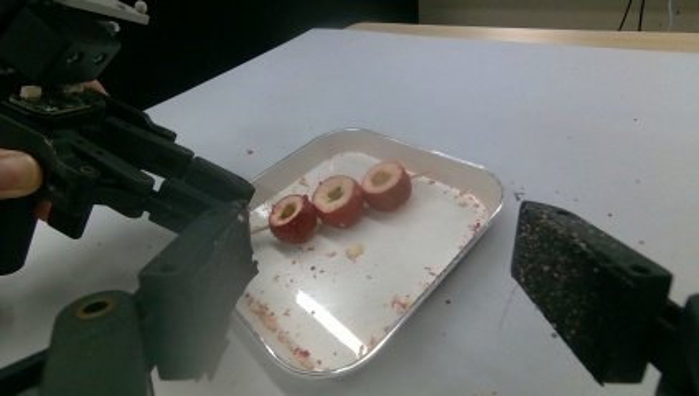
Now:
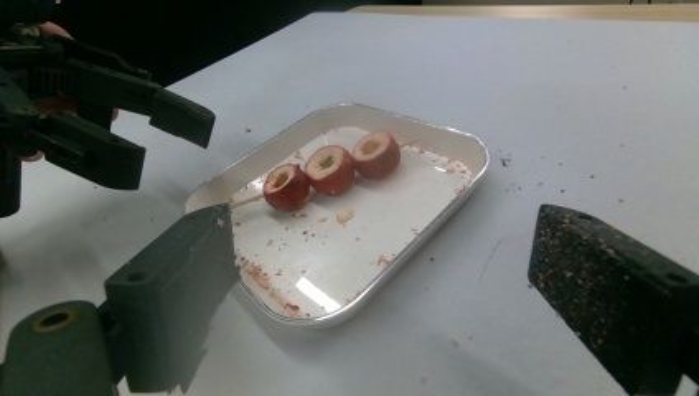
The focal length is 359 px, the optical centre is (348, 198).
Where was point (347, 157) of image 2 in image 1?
[356, 189]
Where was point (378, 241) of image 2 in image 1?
[391, 280]
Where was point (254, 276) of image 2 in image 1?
[260, 316]
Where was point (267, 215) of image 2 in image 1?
[273, 247]
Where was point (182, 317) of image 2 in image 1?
on the gripper
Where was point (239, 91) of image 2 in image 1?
[240, 109]
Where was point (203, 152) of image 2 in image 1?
hidden
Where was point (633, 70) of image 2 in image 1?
[642, 101]
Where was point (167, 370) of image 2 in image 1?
on the gripper
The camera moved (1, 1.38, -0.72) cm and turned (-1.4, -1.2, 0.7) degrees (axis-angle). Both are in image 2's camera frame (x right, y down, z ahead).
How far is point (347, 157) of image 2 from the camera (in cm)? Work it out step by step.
Match in image 1: (356, 189)
Lens distortion: small
Corrected for the turn = (356, 189) rotated by (1.4, 1.2, -0.7) degrees = (363, 180)
Parallax in y = 180 - 157 = 23 px
Pixels from centre = 180 - 198 = -18 px
Depth = (focal length * move down - pixels from centre * move ahead) / parallax = (359 * 1.38 - (-18) * (-0.72)) / 23 = (495.42 - 12.96) / 23 = 482.46 / 23 = 21.0 cm
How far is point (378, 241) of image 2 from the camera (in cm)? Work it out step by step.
Match in image 1: (391, 280)
Lens distortion: small
Corrected for the turn = (391, 280) rotated by (1.4, 1.2, -0.7) degrees = (399, 270)
Parallax in y = 270 - 241 = 29 px
Pixels from centre = 270 - 198 = 72 px
Depth = (focal length * move down - pixels from centre * move ahead) / parallax = (359 * 1.38 - 72 * (-0.72)) / 29 = (495.42 - (-51.84)) / 29 = 547.26 / 29 = 18.9 cm
